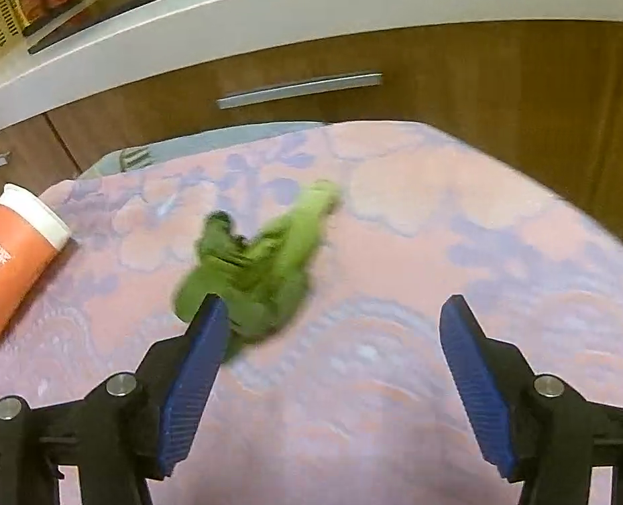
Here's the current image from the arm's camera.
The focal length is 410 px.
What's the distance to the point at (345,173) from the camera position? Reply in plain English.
The distance between the lens and the point at (345,173) is 0.256 meters.
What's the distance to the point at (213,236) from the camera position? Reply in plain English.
The distance between the lens and the point at (213,236) is 0.207 meters.
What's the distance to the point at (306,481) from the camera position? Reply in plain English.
The distance between the lens and the point at (306,481) is 0.156 meters.
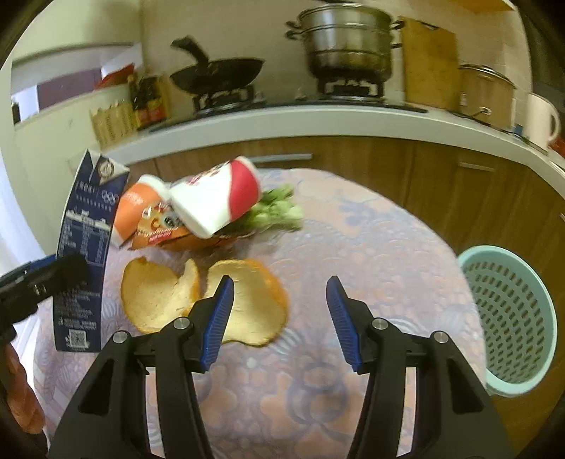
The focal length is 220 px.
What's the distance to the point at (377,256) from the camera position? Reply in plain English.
The distance between the lens and the point at (377,256) is 0.209 meters.
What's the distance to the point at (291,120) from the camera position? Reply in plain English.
The distance between the lens and the point at (291,120) is 0.368 meters.
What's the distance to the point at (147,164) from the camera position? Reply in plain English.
The distance between the lens and the point at (147,164) is 0.454 meters.
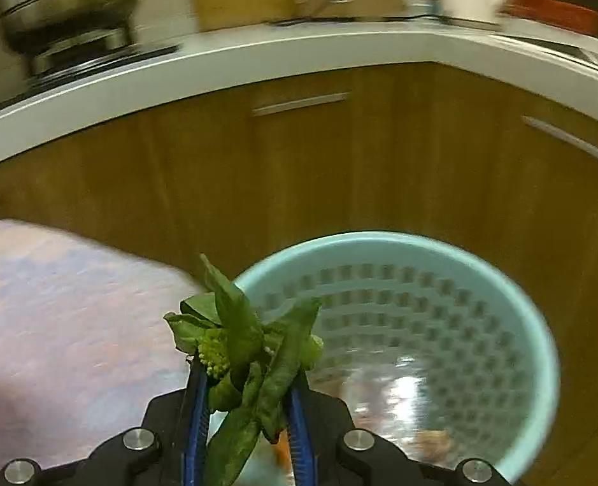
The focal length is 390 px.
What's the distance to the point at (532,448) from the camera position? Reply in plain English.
The distance between the lens and the point at (532,448) is 0.184 meters.
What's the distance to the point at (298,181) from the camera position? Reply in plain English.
The distance between the lens and the point at (298,181) is 0.588 meters.
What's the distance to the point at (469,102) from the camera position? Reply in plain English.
The distance between the lens and the point at (469,102) is 0.552 meters.
